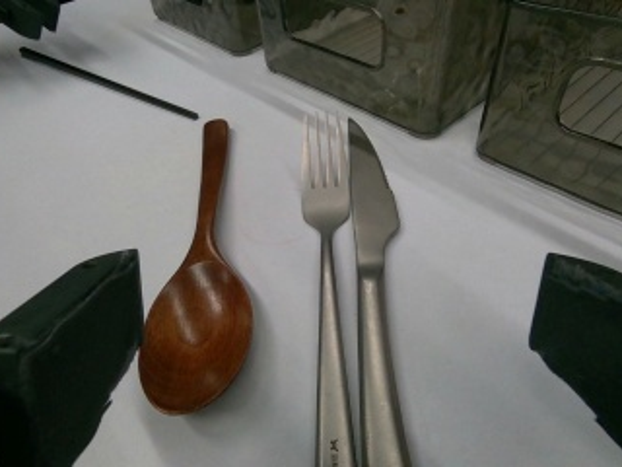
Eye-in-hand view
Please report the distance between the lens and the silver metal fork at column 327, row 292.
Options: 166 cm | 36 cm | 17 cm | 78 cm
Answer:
17 cm
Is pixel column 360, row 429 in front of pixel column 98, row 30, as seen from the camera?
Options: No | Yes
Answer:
Yes
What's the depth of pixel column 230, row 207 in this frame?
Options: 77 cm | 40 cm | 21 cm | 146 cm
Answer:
21 cm
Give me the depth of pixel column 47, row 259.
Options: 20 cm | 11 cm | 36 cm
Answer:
20 cm
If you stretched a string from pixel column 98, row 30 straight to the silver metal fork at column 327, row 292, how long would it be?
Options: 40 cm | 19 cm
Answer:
40 cm
